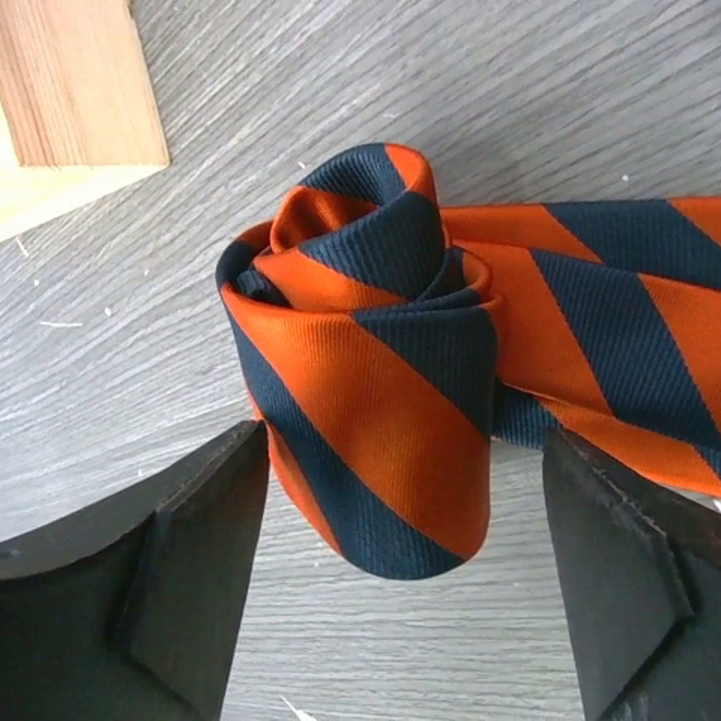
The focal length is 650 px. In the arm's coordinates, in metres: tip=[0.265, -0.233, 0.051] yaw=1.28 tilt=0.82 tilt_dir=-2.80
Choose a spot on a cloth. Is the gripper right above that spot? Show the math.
Cloth: pixel (654, 323)
Where the gripper would land: (402, 442)
Error right in the picture ≈ 0.049 m
Error up in the picture ≈ 0.029 m
Picture right, in the arm's axes = (cos(yaw), sin(yaw)) = (cos(1.28), sin(1.28)) = (0.287, 0.958)
Picture up, in the arm's axes = (-sin(yaw), cos(yaw)) = (-0.958, 0.287)
Move = error right × picture right + error up × picture up = 0.049 × (0.287, 0.958) + 0.029 × (-0.958, 0.287) = (-0.014, 0.055) m
Target = tip + move = (0.265, -0.233) + (-0.014, 0.055) = (0.251, -0.178) m
Length of the move = √((-0.014)² + 0.055²) = 0.057 m
Lined up (within 0.02 m)? 0.057 ≥ 0.02, so no
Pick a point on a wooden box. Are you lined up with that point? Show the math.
Wooden box: pixel (56, 48)
Where the gripper would land: (402, 442)
Error right in the picture ≈ -0.127 m
Error up in the picture ≈ 0.100 m
Picture right, in the arm's axes = (cos(yaw), sin(yaw)) = (cos(1.28), sin(1.28)) = (0.287, 0.958)
Picture up, in the arm's axes = (-sin(yaw), cos(yaw)) = (-0.958, 0.287)
Move = error right × picture right + error up × picture up = -0.127 × (0.287, 0.958) + 0.100 × (-0.958, 0.287) = (-0.132, -0.093) m
Target = tip + move = (0.265, -0.233) + (-0.132, -0.093) = (0.133, -0.326) m
Length of the move = √((-0.132)² + (-0.093)²) = 0.161 m
Lined up (within 0.02 m)? 0.161 ≥ 0.02, so no
